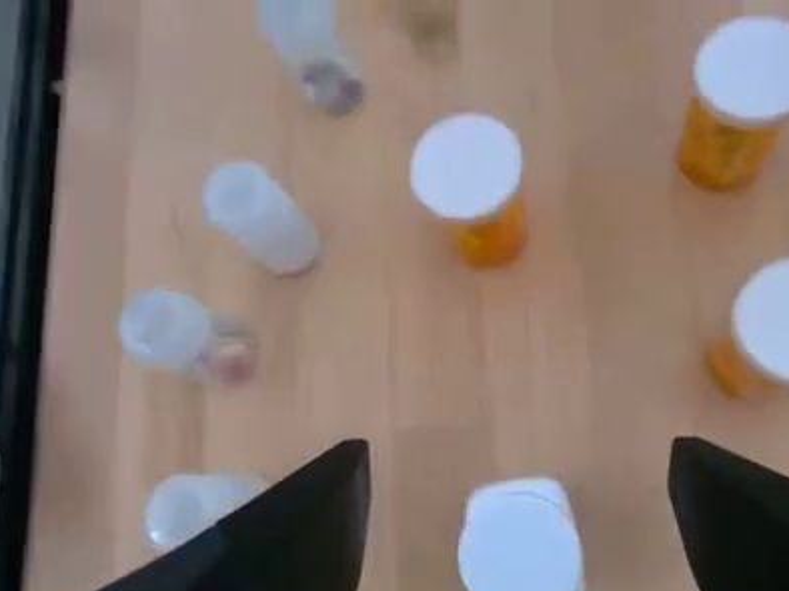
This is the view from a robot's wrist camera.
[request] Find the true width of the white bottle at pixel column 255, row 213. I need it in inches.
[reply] 1.2
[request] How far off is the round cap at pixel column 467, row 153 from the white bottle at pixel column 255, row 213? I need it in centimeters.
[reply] 9.2
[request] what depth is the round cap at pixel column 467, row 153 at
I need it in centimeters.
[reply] 25.6
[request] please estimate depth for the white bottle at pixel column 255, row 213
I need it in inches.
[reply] 10.7
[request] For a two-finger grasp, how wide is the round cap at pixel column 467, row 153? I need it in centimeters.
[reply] 4.4
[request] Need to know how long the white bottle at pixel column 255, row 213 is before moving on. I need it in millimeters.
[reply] 63
